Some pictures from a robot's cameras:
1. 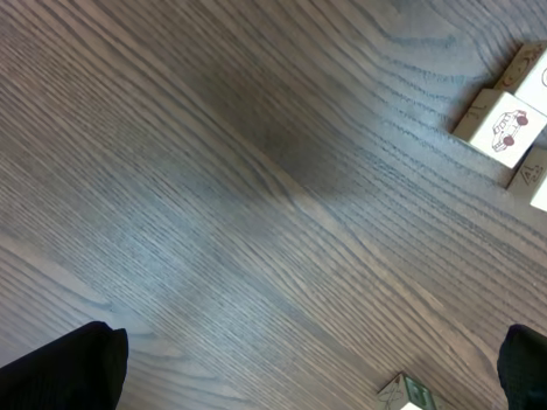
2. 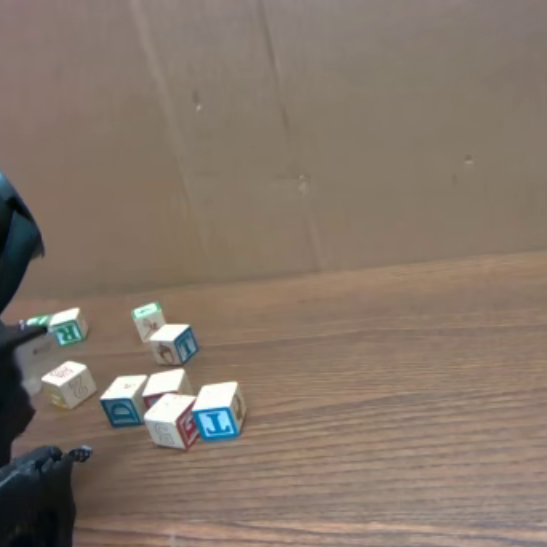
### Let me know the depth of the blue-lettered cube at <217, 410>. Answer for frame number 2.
Somewhere near 38.5 centimetres.

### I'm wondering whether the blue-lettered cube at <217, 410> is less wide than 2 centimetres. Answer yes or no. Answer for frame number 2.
no

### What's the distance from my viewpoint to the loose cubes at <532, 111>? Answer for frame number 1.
19.3 centimetres.

